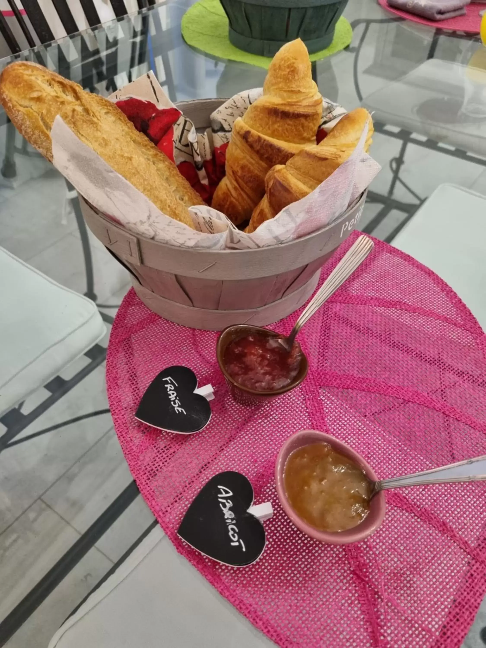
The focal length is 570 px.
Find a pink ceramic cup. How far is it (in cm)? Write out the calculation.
Position in the image: (352, 455)
Edges: (289, 437), (364, 538)
Apparent size = √((364 − 289)² + (538 − 437)²) = 126 px
True size ≈ 7.8 cm
Depth = focal length × true size ÷ apparent size = 570 × 7.8 ÷ 126 = 35.3 cm
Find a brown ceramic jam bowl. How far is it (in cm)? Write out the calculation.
Position in the image: (243, 389)
Edges: (220, 333), (285, 393)
Apparent size = √((285 − 220)² + (393 − 333)²) = 88 px
True size ≈ 6.4 cm
Depth = focal length × true size ÷ apparent size = 570 × 6.4 ÷ 88 = 41.5 cm
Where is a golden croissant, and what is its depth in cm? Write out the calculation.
Position in the image: (269, 131)
Edges: (228, 217), (306, 47)
Apparent size = √((306 − 228)² + (217 − 47)²) = 187 px
True size ≈ 15.3 cm
Depth = focal length × true size ÷ apparent size = 570 × 15.3 ÷ 187 = 46.6 cm
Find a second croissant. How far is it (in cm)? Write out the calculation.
Position in the image: (311, 166)
Edges: (245, 230), (369, 115)
Apparent size = √((369 − 245)² + (230 − 115)²) = 169 px
True size ≈ 12.4 cm
Depth = focal length × true size ÷ apparent size = 570 × 12.4 ÷ 169 = 41.8 cm
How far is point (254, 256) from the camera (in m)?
0.384
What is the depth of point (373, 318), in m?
0.491
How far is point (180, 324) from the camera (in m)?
0.481
